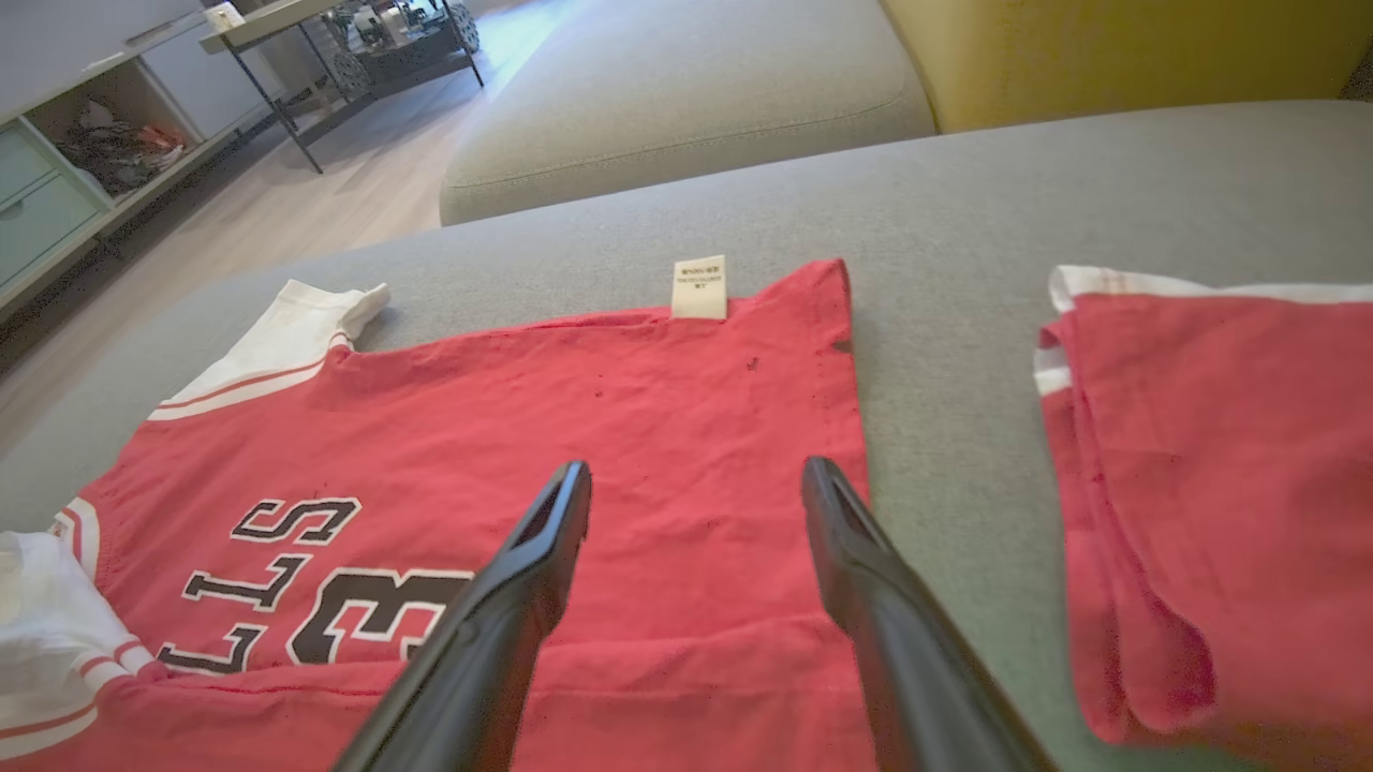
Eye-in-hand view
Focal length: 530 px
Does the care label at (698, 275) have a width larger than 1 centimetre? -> yep
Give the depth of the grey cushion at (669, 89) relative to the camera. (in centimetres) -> 55.1 centimetres
